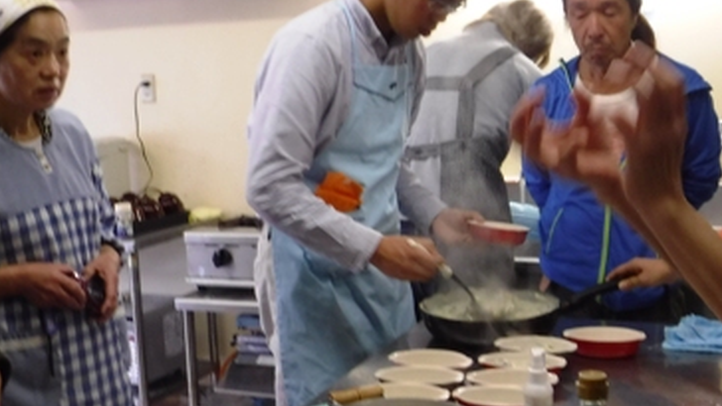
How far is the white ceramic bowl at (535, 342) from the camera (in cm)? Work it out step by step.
Endpoints: (495, 341), (577, 346)
True size ≈ 15.7 cm
Size in the image = sqrt((577 - 495)^2 + (346 - 341)^2) = 82 px
Focal length ≈ 950 px
Distance from the camera = focal length * true size / size in the image = 950 * 15.7 / 82 = 181.9 cm
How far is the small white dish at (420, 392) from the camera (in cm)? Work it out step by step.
Endpoints: (382, 389), (449, 392)
True size ≈ 11.1 cm
Size in the image = sqrt((449 - 382)^2 + (392 - 389)^2) = 67 px
Distance from the camera = focal length * true size / size in the image = 950 * 11.1 / 67 = 157.4 cm
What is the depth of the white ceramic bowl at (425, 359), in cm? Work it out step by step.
Endpoints: (389, 354), (473, 361)
True size ≈ 15.6 cm
Size in the image = sqrt((473 - 389)^2 + (361 - 354)^2) = 84 px
Distance from the camera = focal length * true size / size in the image = 950 * 15.6 / 84 = 176.4 cm
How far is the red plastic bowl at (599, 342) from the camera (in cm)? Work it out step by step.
Endpoints: (563, 335), (645, 335)
True size ≈ 15.8 cm
Size in the image = 645 - 563 = 82 px
Distance from the camera = focal length * true size / size in the image = 950 * 15.8 / 82 = 183.0 cm
